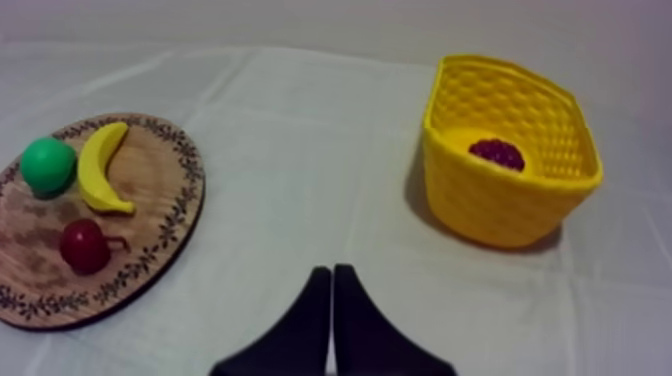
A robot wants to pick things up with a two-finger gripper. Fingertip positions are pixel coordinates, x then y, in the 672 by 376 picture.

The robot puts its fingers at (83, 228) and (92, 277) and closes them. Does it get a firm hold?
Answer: Yes

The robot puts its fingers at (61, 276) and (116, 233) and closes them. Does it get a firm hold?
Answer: Yes

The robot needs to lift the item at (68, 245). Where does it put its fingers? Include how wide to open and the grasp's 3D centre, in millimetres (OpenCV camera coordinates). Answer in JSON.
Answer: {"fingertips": [[49, 273], [122, 226]], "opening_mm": 86, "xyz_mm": [-234, 54, 287]}

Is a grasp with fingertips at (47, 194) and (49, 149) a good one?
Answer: Yes

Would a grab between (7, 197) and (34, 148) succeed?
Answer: No

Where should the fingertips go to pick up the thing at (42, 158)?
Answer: [[20, 180], [78, 152]]

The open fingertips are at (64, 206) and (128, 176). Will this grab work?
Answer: Yes

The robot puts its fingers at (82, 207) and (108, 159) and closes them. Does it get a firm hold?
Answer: No

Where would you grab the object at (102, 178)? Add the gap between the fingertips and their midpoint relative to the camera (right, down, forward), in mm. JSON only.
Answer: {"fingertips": [[75, 176], [114, 164]], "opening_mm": 49, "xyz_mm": [-275, -21, 359]}

